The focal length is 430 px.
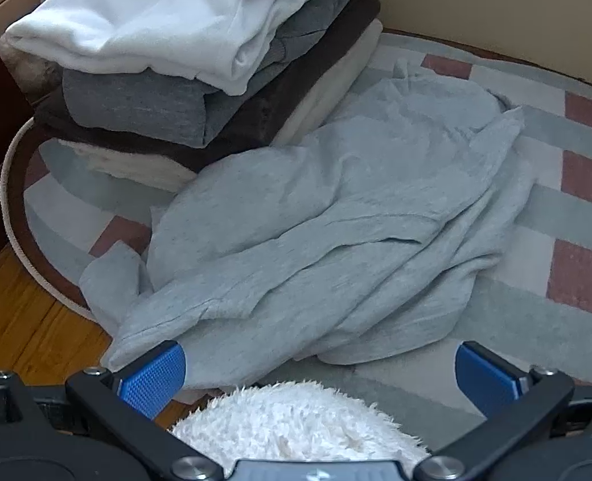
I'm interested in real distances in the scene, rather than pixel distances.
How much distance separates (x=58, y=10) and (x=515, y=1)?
500 mm

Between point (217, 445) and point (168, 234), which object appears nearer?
point (217, 445)

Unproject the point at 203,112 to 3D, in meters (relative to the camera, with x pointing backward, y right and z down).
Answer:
(-0.266, -0.061, -0.084)

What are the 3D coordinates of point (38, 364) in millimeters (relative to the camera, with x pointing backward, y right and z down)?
(-375, -273, 124)

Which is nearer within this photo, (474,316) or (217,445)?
(217,445)

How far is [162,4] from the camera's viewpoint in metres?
0.276

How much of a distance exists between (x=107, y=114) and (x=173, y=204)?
0.092 m

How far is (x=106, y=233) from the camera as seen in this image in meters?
0.444

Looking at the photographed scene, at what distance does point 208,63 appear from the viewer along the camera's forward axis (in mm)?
247

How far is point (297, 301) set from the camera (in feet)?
0.967

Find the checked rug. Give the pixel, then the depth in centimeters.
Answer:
(578, 168), 39.1 centimeters

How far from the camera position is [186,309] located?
0.289 m

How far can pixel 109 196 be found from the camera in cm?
47.2

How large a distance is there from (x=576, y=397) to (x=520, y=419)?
2.7cm

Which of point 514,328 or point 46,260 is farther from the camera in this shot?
point 46,260

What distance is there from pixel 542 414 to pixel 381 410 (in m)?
0.243

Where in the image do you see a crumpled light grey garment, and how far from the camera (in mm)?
(339, 235), 320 mm

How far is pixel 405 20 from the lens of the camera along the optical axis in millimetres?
511

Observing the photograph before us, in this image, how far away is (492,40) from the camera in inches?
18.86
